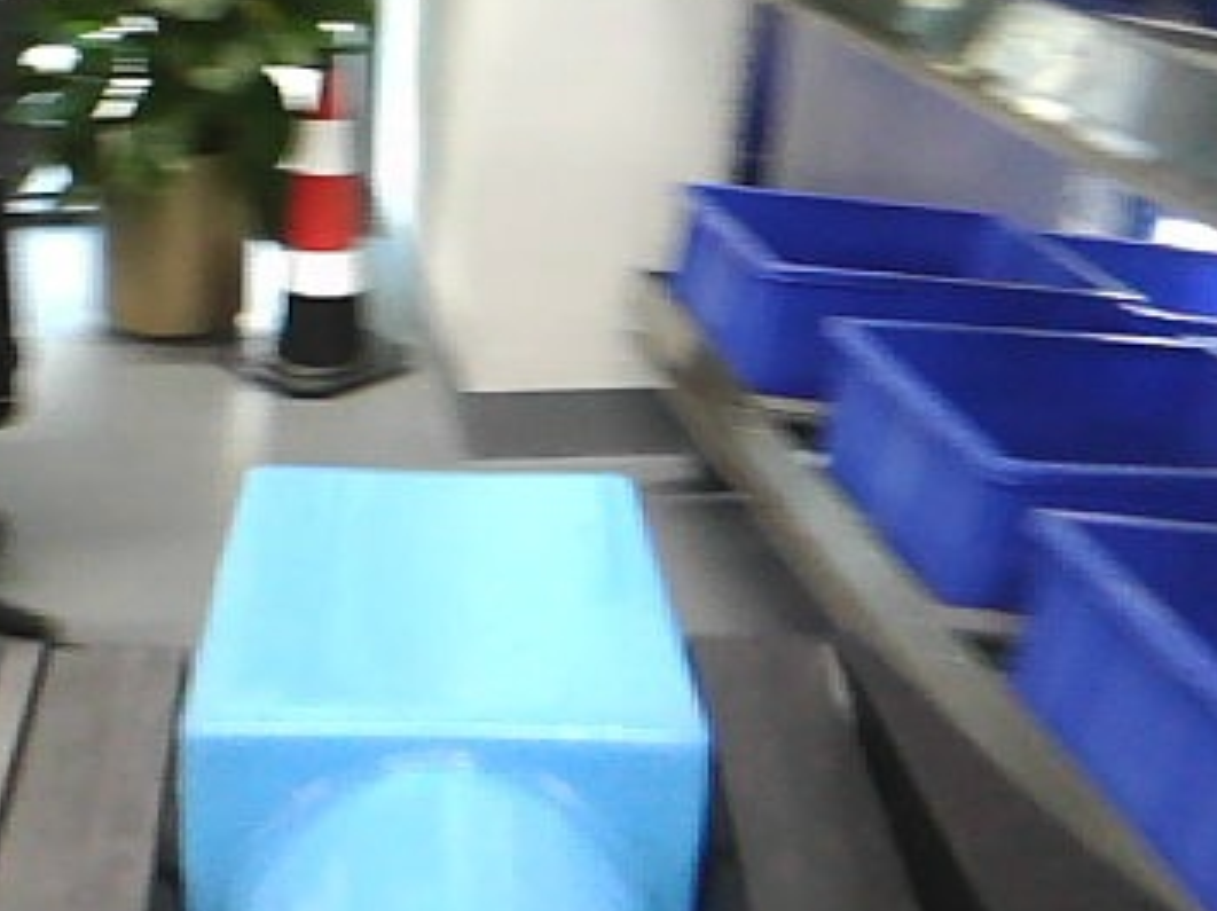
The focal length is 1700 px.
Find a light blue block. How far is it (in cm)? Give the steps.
Pixel: (441, 730)
Edges: (183, 725), (706, 725)
Size in pixels = 706 - 183 = 523 px
Physical size ≈ 2.9 cm
Depth = focal length · physical size / size in pixels = 1700 · 2.9 / 523 = 9.4 cm
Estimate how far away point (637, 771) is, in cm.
9.5
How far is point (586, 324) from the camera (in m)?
2.599
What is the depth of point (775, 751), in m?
0.099
